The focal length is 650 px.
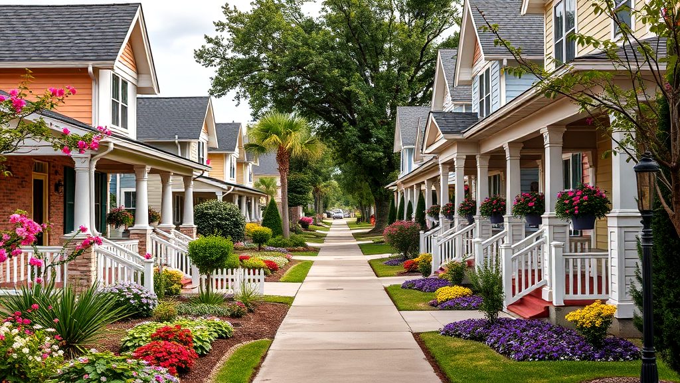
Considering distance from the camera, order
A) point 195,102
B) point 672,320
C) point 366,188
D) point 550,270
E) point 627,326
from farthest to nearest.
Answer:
point 366,188 > point 195,102 > point 550,270 > point 627,326 > point 672,320

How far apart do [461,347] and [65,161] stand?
41.9ft

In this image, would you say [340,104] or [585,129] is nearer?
[585,129]

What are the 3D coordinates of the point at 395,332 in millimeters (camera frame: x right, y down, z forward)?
(1001, 2536, 11719)

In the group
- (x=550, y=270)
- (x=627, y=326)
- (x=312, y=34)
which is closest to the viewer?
(x=627, y=326)

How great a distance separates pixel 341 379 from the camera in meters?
8.17

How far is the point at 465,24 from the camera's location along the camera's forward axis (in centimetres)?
2100

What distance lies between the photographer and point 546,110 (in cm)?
1208

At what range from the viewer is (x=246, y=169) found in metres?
52.5

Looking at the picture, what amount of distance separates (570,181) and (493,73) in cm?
441

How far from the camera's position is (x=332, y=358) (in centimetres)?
947

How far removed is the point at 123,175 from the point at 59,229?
19.9 meters

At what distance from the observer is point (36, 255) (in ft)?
29.8

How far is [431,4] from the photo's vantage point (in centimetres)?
4800

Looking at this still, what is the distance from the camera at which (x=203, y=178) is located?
1389 inches

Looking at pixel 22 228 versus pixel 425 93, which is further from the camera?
pixel 425 93

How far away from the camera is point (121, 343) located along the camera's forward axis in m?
9.21

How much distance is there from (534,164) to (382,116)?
82.9ft

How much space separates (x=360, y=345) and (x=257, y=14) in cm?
3786

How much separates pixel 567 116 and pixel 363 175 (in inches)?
1583

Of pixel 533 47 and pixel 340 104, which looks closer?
pixel 533 47

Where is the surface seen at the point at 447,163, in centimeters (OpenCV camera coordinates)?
(370, -94, 2223)

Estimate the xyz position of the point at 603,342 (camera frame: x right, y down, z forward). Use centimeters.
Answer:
(366, 209, 900)
